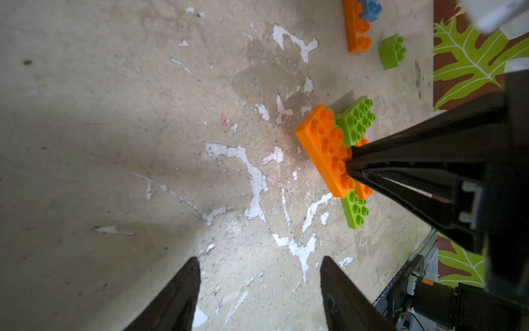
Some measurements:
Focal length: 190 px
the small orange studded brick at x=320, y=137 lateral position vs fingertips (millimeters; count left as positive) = -41
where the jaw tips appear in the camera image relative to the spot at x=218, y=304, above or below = above
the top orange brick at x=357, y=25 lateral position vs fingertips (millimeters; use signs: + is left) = -110
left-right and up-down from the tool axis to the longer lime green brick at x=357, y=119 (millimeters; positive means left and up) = -96, 40
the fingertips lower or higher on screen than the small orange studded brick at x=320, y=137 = lower
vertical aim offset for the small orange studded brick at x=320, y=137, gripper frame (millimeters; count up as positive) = 44
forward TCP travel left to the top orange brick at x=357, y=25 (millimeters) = 194
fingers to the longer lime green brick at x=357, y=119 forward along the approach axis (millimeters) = 123
